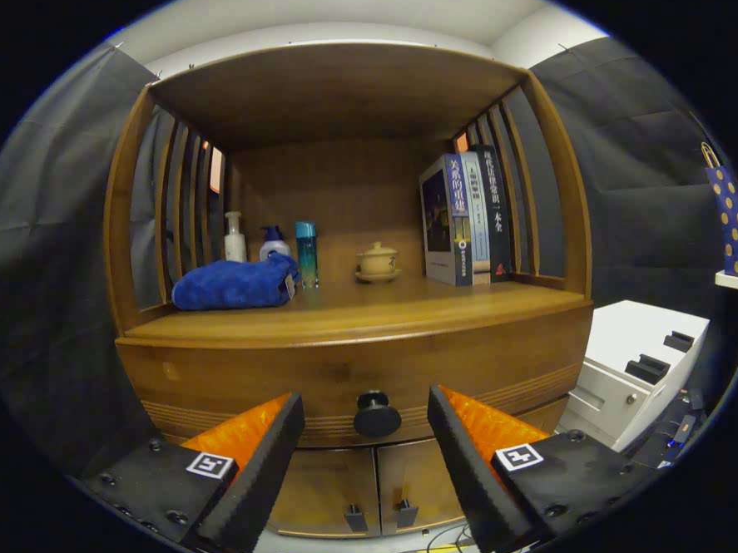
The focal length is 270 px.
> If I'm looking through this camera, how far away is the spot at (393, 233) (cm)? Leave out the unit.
61.9
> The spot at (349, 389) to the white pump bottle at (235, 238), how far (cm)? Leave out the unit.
45.9
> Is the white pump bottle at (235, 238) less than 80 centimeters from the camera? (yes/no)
Yes.
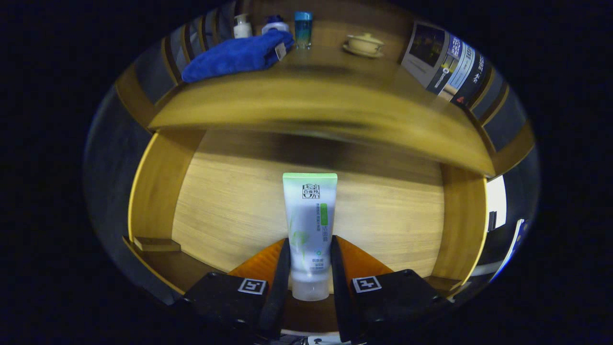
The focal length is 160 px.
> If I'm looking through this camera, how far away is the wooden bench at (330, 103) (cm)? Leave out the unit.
13.2
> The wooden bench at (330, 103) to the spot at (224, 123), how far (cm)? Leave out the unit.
10.3
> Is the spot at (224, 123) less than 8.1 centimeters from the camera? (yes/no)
No.
